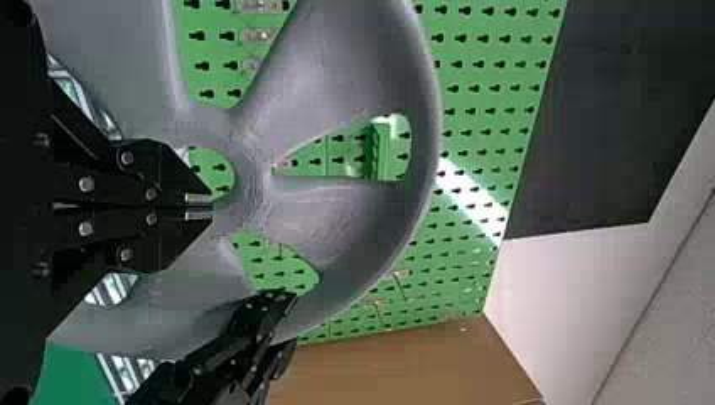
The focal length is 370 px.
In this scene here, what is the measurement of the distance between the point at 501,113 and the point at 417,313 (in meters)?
0.617

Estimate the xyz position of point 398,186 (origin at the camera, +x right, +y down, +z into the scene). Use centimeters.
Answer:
(3.1, -1.4, 26.4)

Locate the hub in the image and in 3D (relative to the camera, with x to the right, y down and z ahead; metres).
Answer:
(252, 172), at (-0.057, -0.018, 0.200)

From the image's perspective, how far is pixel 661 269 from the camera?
1.411m

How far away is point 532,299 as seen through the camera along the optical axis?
4.360 feet

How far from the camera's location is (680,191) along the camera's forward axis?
1216mm

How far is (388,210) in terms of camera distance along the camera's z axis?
0.871ft

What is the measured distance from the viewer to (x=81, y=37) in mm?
160

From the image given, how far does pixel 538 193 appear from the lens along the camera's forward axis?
106.1 cm

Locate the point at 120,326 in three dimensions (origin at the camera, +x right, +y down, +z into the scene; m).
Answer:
(-0.164, 0.084, 0.251)

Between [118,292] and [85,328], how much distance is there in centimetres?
49.8

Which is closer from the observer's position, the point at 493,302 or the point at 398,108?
the point at 398,108

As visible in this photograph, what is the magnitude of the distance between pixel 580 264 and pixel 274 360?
1.339m

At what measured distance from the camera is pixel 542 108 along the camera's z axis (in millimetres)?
920

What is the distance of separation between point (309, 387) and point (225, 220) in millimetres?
932

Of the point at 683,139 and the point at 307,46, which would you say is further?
the point at 683,139

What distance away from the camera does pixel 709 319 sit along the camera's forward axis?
130.5 cm

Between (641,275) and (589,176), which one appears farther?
(641,275)
